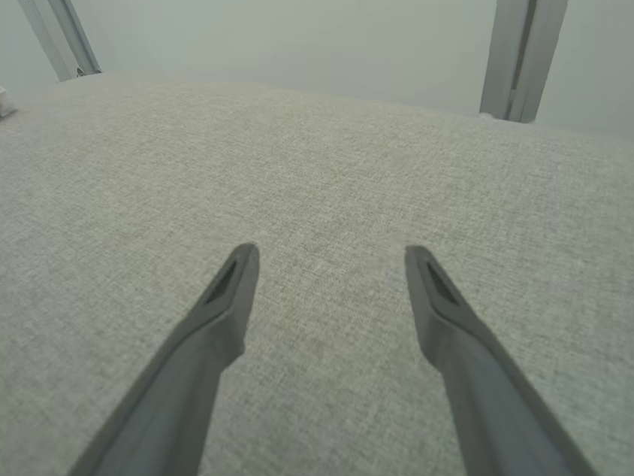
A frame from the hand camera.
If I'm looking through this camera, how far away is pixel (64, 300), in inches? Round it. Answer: The camera sees pixel (64, 300) at a depth of 6 in.
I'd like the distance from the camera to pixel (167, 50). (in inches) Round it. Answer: The range from the camera to pixel (167, 50) is 30 in.
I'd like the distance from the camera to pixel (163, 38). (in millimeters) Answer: Pixel (163, 38) is at a depth of 756 mm.
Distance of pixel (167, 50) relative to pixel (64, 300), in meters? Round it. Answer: From pixel (64, 300) to pixel (167, 50) it is 0.78 m.
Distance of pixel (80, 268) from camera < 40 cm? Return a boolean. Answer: true
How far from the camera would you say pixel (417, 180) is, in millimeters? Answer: In this image, the depth of pixel (417, 180) is roughly 184 mm.
